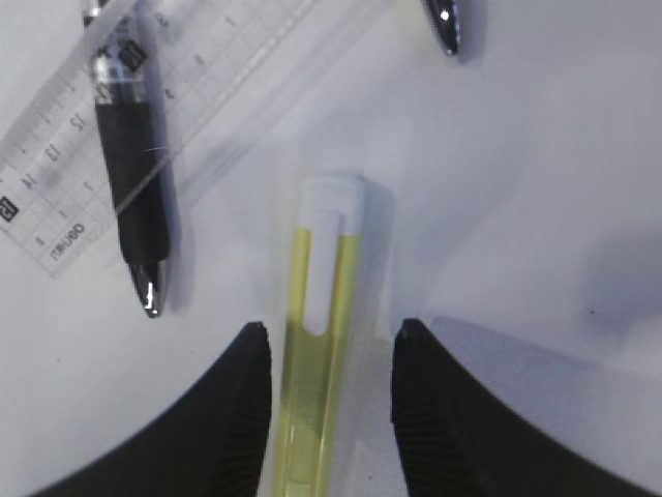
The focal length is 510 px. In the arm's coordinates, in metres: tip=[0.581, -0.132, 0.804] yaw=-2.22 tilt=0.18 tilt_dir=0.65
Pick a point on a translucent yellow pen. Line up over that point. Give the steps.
Translucent yellow pen: pixel (314, 362)
Going straight down, the gripper lands at: (327, 334)
Error right in the picture ≈ -0.003 m
Error up in the picture ≈ -0.007 m
Picture right, in the arm's axes = (cos(yaw), sin(yaw)) = (cos(-2.22), sin(-2.22)) = (-0.605, -0.797)
Picture up, in the arm's axes = (-sin(yaw), cos(yaw)) = (0.797, -0.605)
Move = error right × picture right + error up × picture up = -0.003 × (-0.605, -0.797) + (-0.007) × (0.797, -0.605) = (-0.004, 0.007) m
New position = tip + move = (0.581, -0.132) + (-0.004, 0.007) = (0.577, -0.125) m
Distance to move = √((-0.004)² + 0.007²) = 0.008 m
Lined up to begin with (within 0.02 m)? 0.008 < 0.02, so yes
